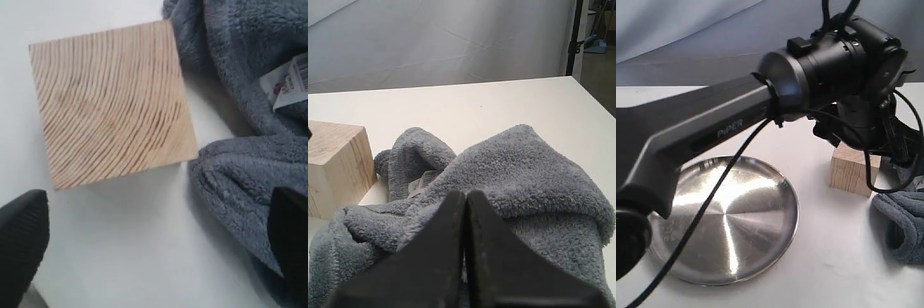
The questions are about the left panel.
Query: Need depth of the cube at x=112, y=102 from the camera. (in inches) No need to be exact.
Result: 7 inches.
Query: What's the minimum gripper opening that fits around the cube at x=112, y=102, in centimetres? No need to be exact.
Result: 8 centimetres.
